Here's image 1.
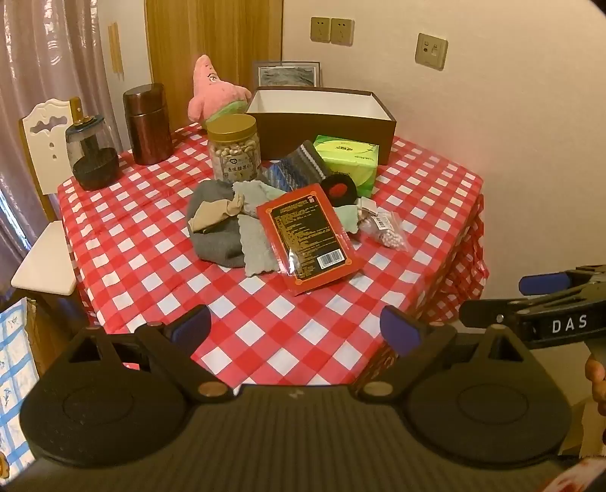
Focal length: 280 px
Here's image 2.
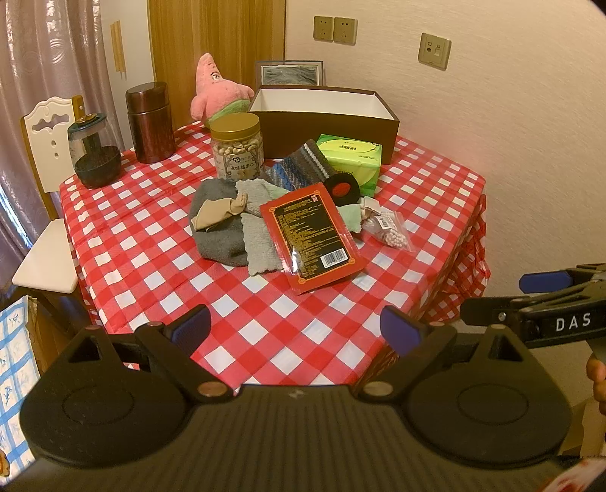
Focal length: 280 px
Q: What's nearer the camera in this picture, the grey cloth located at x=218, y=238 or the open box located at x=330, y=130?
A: The grey cloth
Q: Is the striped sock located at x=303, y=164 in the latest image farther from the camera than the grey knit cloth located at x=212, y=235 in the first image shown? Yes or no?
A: Yes
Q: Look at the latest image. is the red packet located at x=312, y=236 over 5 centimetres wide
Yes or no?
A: Yes
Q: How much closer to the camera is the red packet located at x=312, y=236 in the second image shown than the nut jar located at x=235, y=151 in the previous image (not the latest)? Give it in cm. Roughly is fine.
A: 7 centimetres
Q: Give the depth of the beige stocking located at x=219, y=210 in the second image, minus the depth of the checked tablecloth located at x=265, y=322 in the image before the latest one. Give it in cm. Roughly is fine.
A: 8 centimetres
